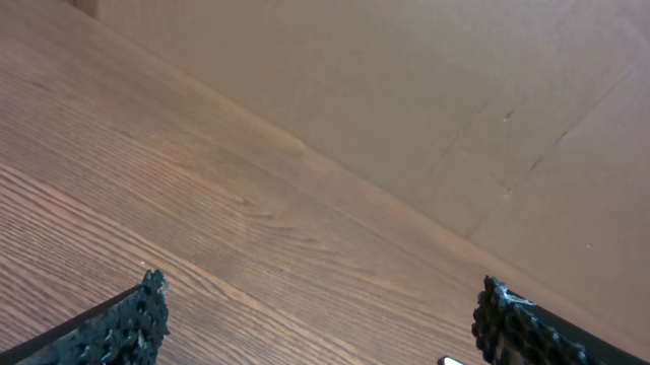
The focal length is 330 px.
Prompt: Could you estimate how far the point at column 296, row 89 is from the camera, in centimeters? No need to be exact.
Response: 60 centimeters

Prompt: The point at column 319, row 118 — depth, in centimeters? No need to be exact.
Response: 61 centimeters

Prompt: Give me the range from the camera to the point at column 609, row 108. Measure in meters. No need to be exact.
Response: 0.53 meters

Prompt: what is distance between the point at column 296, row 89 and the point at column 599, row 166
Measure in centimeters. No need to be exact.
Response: 55 centimeters

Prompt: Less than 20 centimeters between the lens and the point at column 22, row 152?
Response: no

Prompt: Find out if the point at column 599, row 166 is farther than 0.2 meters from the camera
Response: yes

